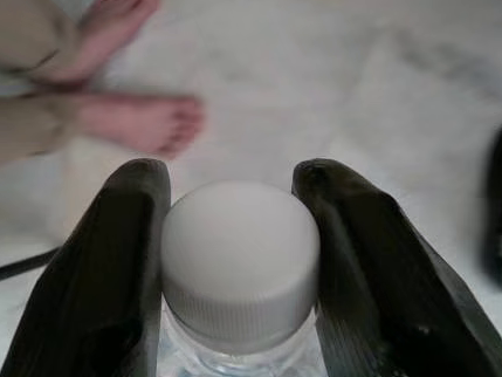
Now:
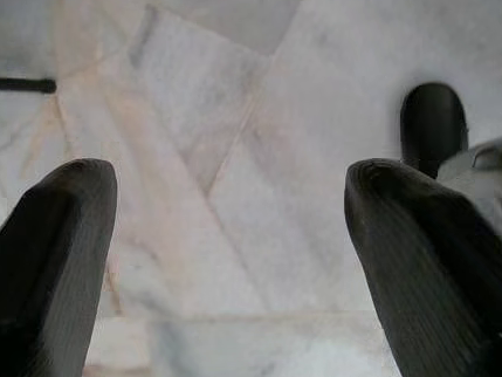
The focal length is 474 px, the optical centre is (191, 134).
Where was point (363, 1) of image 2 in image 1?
hidden
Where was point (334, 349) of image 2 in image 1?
out of view
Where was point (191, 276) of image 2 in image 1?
out of view
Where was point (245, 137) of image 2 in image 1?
hidden
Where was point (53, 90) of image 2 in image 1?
hidden
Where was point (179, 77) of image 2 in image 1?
hidden
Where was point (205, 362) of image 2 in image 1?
out of view
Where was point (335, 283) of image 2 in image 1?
out of view
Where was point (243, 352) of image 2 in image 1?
out of view
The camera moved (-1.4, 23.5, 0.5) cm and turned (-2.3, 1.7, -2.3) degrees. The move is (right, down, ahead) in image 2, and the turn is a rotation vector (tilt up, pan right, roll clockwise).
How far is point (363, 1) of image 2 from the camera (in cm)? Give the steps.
In image 1: hidden, so can't triangulate
Estimated depth ≈ 60.6 cm
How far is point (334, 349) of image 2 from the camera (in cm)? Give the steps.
In image 1: out of view, so can't triangulate
Estimated depth ≈ 62.4 cm
